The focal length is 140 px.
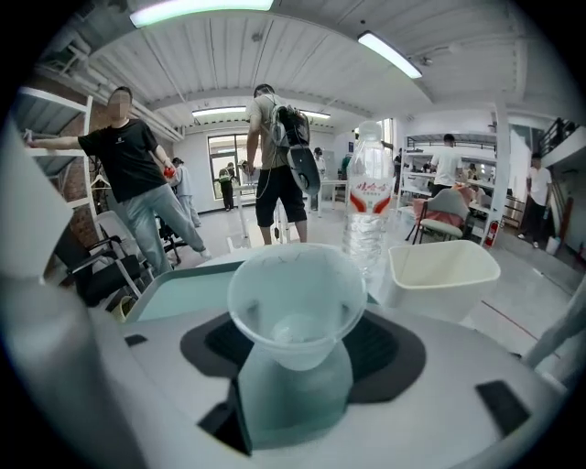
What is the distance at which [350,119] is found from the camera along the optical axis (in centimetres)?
361.2

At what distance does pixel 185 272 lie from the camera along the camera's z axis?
0.22 metres

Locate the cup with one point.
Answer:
(295, 299)

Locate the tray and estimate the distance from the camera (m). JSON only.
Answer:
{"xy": [188, 289], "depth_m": 0.197}

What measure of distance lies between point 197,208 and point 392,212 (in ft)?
19.45

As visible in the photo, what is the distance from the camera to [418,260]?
0.17m

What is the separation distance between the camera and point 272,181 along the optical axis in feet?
3.92

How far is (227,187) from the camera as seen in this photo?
413.1 centimetres

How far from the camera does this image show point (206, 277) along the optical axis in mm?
223

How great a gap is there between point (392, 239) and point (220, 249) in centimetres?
257.1

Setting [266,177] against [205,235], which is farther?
[205,235]

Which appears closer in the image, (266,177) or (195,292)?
(195,292)

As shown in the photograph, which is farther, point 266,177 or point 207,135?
point 207,135

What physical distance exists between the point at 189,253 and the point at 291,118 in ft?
6.89

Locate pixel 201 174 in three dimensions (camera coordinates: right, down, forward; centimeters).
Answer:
(-319.7, -194.9, 389.2)

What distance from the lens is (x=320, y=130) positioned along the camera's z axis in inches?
177.16

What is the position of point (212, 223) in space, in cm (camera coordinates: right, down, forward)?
(-214.6, -24.5, 318.8)

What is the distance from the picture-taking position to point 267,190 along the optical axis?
1.22 meters

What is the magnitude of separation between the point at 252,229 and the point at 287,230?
75.6 centimetres
